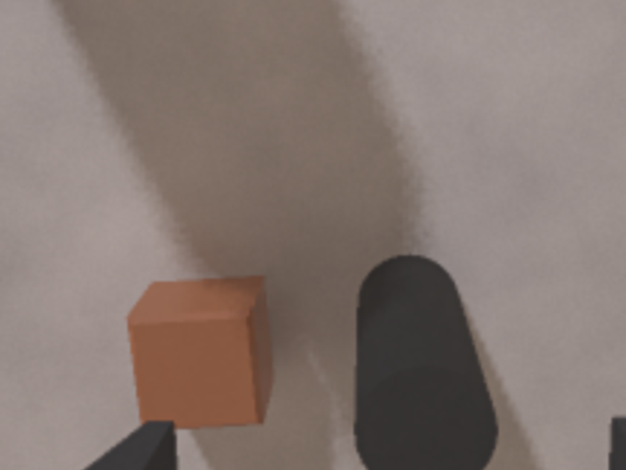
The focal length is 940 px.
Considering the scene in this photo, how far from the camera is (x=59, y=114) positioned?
0.221 meters

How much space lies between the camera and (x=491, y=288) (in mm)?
226

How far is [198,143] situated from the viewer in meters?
0.221

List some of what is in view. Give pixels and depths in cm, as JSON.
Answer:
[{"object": "block", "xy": [201, 352], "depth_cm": 20.5}, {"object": "cylinder", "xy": [418, 381], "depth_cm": 15.9}]

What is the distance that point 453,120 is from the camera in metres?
0.216

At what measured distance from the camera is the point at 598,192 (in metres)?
0.219
